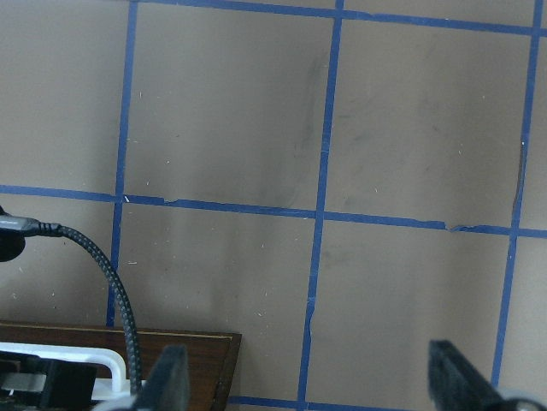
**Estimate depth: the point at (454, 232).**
0.483 m

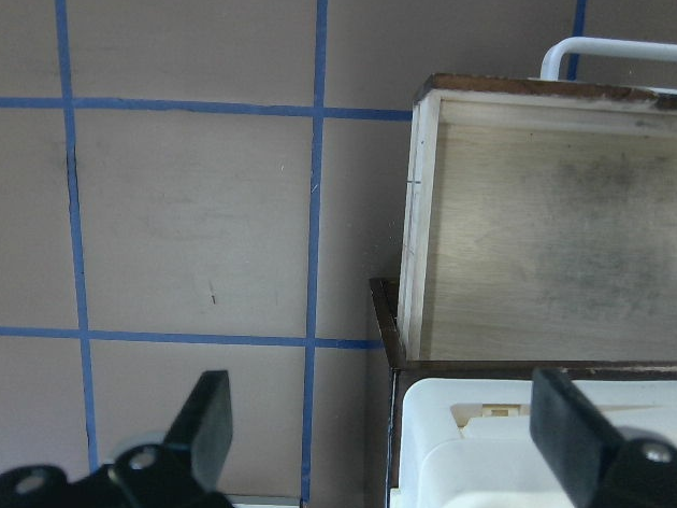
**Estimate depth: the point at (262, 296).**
0.522 m

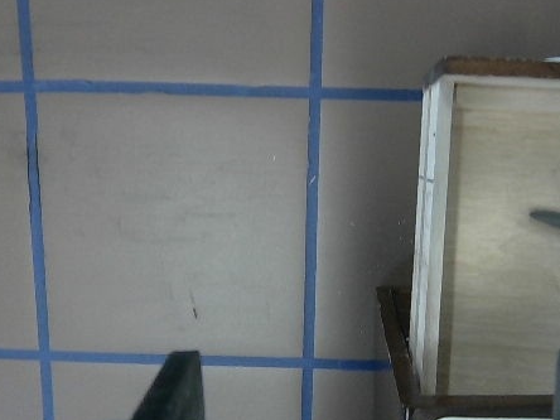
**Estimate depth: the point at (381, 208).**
0.500 m

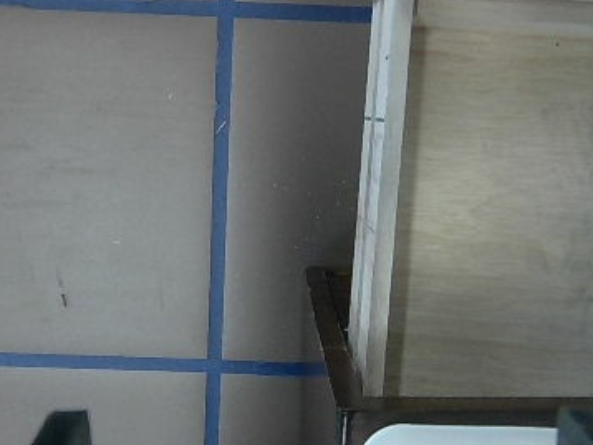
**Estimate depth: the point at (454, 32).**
0.371 m

